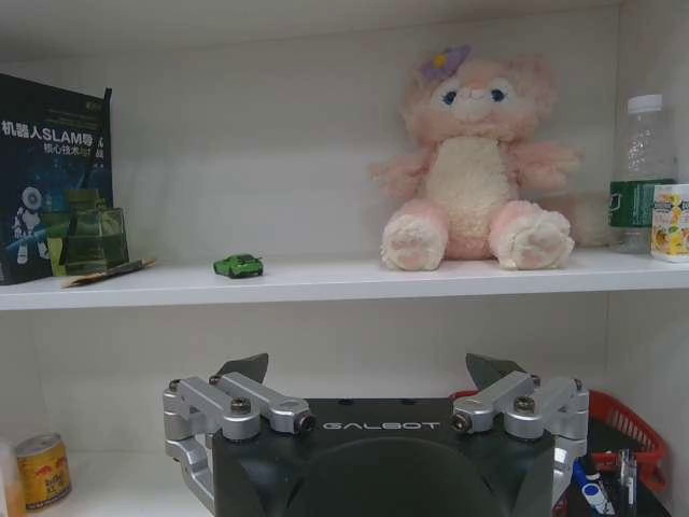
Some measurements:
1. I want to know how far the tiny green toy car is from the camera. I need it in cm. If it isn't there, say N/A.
47.6
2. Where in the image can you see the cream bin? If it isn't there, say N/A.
N/A
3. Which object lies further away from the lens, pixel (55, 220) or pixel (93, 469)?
pixel (93, 469)
